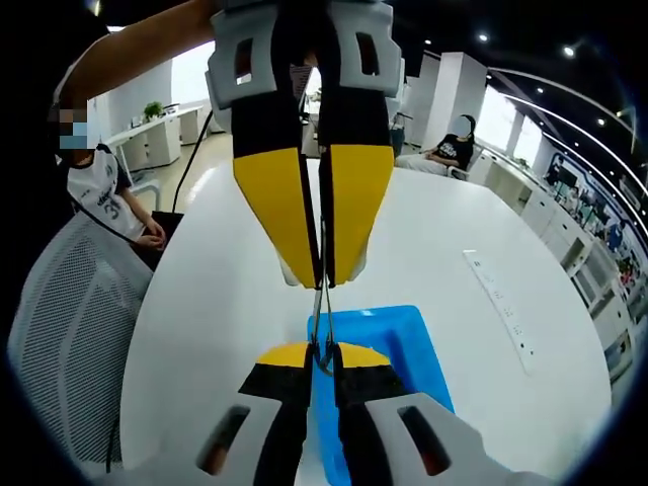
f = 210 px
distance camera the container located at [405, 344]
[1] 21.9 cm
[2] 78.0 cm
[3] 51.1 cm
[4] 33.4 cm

1

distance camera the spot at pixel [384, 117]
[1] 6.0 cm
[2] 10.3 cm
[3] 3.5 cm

1

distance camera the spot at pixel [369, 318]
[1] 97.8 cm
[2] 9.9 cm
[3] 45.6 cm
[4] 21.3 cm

4

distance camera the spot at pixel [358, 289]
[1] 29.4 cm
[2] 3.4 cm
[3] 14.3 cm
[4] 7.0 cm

1

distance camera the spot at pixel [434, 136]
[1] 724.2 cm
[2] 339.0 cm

2

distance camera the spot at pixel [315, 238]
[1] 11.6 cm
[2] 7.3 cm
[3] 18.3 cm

2

